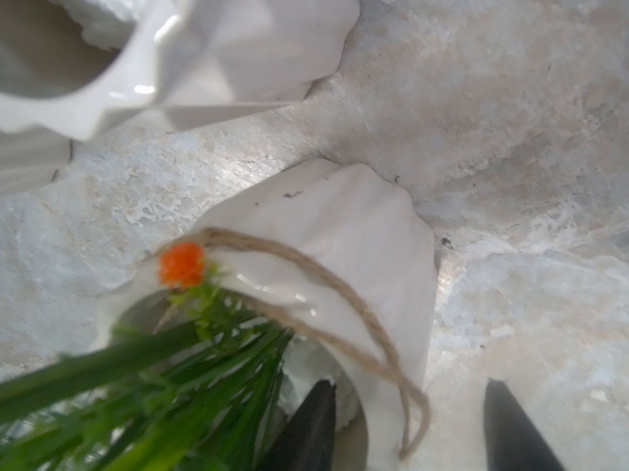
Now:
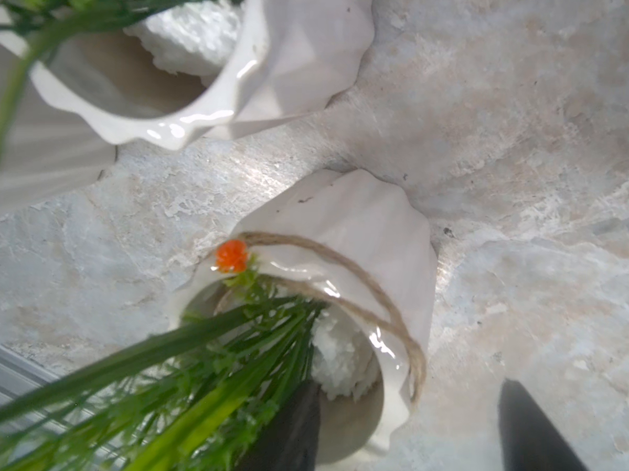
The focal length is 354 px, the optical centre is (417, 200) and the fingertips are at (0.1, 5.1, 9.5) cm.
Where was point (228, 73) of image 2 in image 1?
[143, 33]
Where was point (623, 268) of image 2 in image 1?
out of view
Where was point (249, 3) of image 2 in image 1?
out of view
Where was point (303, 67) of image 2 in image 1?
[259, 37]
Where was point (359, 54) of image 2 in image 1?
[341, 34]
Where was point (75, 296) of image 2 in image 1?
[32, 310]
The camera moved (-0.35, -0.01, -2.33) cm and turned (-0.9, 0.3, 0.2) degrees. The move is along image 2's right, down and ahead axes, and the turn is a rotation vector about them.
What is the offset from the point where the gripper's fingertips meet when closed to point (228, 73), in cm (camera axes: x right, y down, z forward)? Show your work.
Match in image 1: (143, 33)
Lens distortion: small
Corrected for the turn = (143, 33) rotated by (0.9, -0.3, -0.2) degrees = (137, 26)
Parallax in x = 137 - 228 = -91 px
Pixels from centre = 137 - 417 = -280 px
Depth = (focal length * move right - pixels from centre * move ahead) / parallax = (354 * (-0.35) - (-280) * (-2.33)) / (-91) = (-123.9 - 652.4) / (-91) = -776.3 / (-91) = 8.5 cm
Right of the camera: about -4.5 cm
Down from the camera: about -2.9 cm
From the fingertips = (right, down, depth) - fingertips = (-4.5, -2.9, 8.5) - (0.1, 5.1, 9.5) = (-4.6, -8.0, -1.0) cm
Between the fingers? no
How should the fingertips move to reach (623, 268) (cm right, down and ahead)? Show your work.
Match in image 1: out of view, so can't triangulate
Depth: about 17.5 cm
Right of the camera: about 10.2 cm
Down from the camera: about 3.2 cm
From the fingertips = (right, down, depth) - fingertips = (10.2, 3.2, 17.5) - (0.1, 5.1, 9.5) = (10.1, -1.9, 8.0) cm
Between the fingers? no
